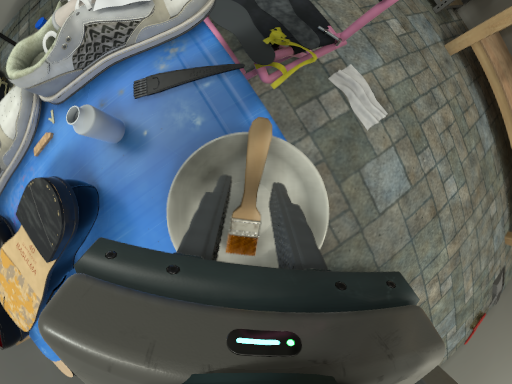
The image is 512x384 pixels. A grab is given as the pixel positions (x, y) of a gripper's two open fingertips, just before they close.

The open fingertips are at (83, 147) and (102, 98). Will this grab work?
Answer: Yes

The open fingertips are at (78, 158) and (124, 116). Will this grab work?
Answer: No

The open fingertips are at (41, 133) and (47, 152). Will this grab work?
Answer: Yes

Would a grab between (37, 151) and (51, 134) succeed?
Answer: No

